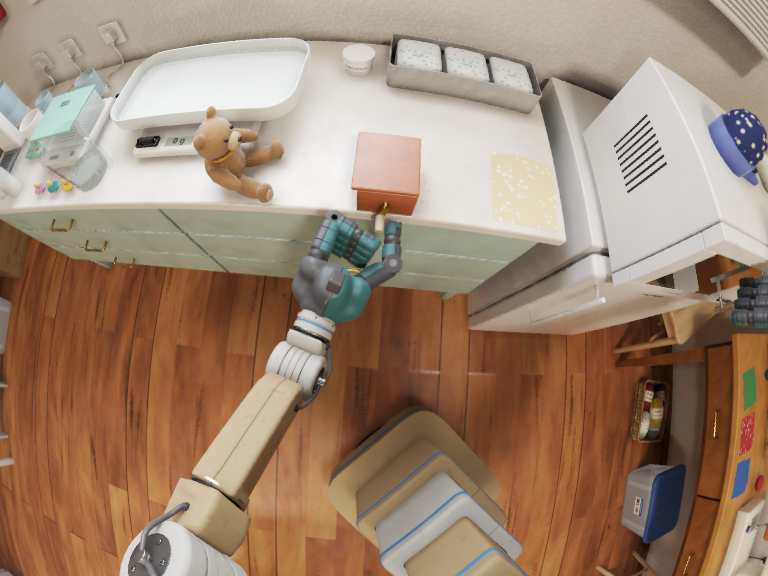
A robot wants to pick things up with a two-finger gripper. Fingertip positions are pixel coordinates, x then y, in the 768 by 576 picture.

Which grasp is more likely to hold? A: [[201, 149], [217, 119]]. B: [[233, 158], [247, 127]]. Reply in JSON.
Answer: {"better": "B", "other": "too_narrow"}

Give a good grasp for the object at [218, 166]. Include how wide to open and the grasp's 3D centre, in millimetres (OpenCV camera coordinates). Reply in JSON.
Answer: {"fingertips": [[198, 158], [220, 115]], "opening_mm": 90, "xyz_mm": [-281, -246, 452]}

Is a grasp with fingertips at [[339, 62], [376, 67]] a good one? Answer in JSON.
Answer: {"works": true}

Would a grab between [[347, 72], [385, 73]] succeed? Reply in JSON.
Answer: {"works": false, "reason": "slips"}

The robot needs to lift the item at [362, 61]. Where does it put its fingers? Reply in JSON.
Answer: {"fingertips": [[339, 62], [377, 63]]}

